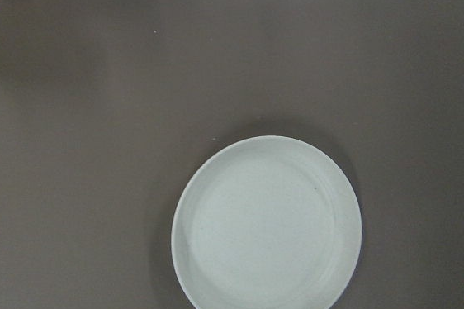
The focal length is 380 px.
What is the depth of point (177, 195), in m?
0.393
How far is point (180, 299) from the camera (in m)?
0.390
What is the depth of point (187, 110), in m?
0.397
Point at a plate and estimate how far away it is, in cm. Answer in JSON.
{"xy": [267, 235], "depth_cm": 40.7}
